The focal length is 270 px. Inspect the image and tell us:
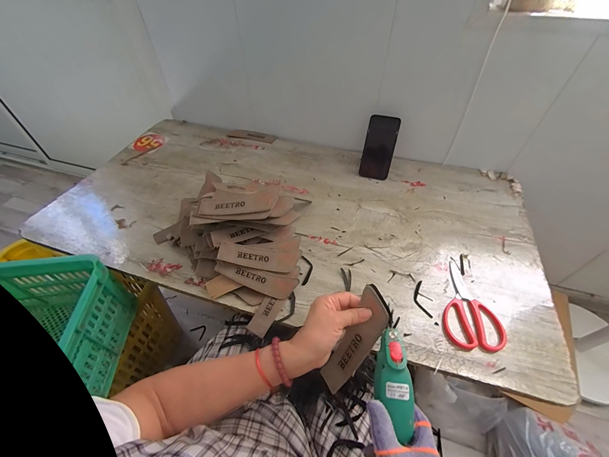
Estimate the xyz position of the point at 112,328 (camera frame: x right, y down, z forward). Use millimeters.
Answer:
(-427, 222, 605)

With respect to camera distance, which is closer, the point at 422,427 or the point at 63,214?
the point at 422,427

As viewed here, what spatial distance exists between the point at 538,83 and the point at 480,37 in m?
0.181

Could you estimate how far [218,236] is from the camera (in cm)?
54.6

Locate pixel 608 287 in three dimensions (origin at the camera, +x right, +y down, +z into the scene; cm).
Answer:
(112.3, 21.9, 100.3)

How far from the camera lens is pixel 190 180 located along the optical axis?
81.2 centimetres

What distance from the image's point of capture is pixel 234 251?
1.767 feet

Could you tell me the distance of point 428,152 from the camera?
0.838m

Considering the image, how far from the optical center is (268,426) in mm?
375

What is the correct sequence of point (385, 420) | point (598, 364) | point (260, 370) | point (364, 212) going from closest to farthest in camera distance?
1. point (385, 420)
2. point (260, 370)
3. point (364, 212)
4. point (598, 364)

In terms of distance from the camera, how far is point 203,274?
22.02 inches

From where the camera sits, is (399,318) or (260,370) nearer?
(260,370)

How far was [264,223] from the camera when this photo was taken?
545 millimetres

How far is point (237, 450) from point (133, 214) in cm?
62.2

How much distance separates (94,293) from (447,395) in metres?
0.915

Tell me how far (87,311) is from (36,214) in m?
0.398

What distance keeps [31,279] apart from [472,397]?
3.783 ft

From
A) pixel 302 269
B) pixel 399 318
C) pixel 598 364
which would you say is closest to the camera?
pixel 399 318

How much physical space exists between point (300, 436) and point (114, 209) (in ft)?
2.295

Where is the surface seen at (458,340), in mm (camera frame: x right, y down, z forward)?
(279, 202, 492)

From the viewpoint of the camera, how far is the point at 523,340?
495 millimetres

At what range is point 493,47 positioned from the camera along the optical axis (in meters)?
0.611

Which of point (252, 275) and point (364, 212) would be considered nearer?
point (252, 275)
